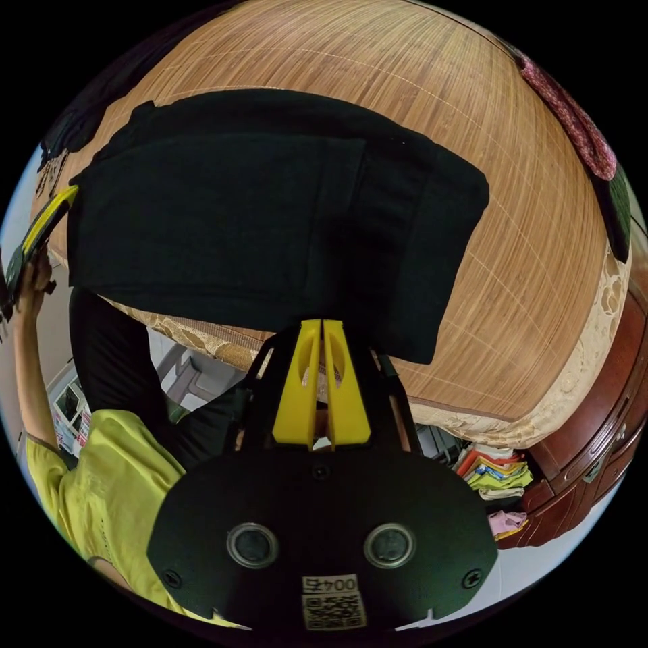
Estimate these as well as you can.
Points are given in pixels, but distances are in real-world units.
[request] distance from point (472, 305) to point (252, 279)? Round it.
[reply] 29 cm
[request] Depth of the pants near (257, 217) from the viewer? Round it.
[reply] 16 cm
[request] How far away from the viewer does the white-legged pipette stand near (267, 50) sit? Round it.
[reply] Not in view
[request] What's the distance to point (415, 399) from the camera position? Round it.
[reply] 30 cm
